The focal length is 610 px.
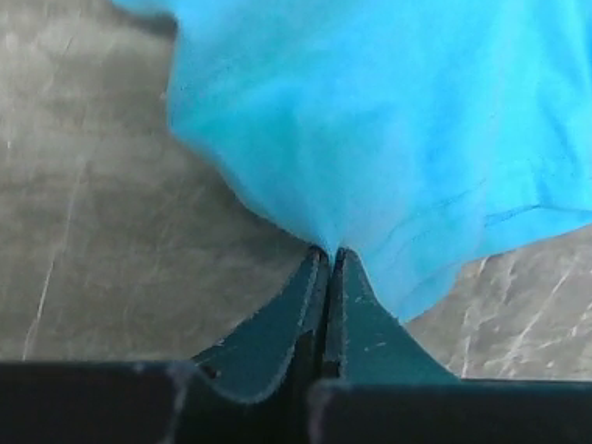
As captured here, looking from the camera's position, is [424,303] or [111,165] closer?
[111,165]

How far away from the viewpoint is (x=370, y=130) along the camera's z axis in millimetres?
182

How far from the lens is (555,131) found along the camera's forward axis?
7.95 inches

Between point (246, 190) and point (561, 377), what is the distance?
17.1 centimetres

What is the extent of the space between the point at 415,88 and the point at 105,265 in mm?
104

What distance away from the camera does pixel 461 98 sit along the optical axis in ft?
0.617

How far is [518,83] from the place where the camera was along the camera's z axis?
195mm

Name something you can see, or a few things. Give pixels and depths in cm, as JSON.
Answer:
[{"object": "turquoise cloth", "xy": [457, 14], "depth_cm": 18.1}]

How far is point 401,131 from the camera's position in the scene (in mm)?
185

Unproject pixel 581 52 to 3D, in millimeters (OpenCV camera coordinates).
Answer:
(98, -58, 196)

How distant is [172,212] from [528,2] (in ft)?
0.427

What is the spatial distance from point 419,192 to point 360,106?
0.114ft

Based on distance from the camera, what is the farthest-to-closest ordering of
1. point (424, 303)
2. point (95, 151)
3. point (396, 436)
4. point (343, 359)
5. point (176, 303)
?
point (424, 303) → point (176, 303) → point (95, 151) → point (343, 359) → point (396, 436)

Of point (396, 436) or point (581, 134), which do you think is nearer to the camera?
point (396, 436)

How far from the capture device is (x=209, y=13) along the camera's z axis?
15.6 cm

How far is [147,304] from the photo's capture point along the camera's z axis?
7.20 inches

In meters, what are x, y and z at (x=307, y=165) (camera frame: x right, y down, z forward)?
(0.004, -0.016, 0.178)

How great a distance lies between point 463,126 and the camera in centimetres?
19.1
